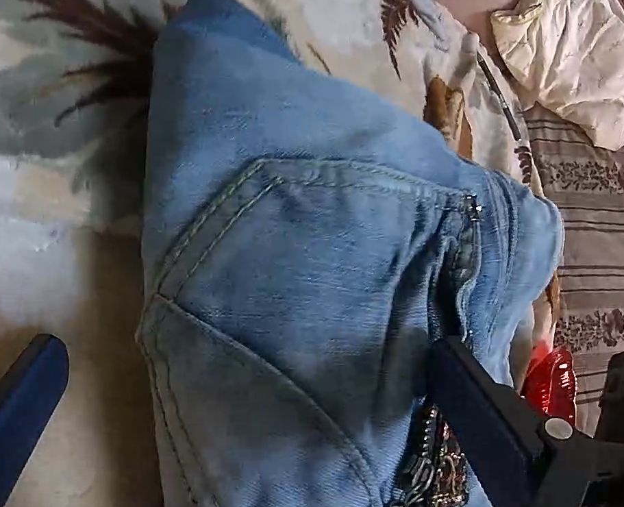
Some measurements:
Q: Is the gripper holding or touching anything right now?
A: The right finger appears to be against the denim, but the gripper isn't closed around it.
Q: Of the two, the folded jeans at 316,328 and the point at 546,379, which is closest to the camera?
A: Checking the folded jeans at 316,328 against the point at 546,379, the one with less depth is the folded jeans.
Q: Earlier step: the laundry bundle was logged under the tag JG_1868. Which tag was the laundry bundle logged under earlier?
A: The laundry bundle was logged under the tag JG_1868.
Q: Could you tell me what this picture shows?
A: A close-up of a denim garment with a stitched pocket and a zip, lying on patterned fabric with dark gripper fingers at the edges.
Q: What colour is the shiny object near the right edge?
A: Bright red
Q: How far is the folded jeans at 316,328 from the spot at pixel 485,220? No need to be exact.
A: The real-world distance between the folded jeans at 316,328 and the spot at pixel 485,220 is approximately 78 mm.
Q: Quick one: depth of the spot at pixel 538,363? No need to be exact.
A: In this image, the depth of the spot at pixel 538,363 is roughly 437 mm.
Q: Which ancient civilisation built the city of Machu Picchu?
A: Machu Picchu was built by the Inca civilisation.
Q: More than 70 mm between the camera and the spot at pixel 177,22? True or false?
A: true
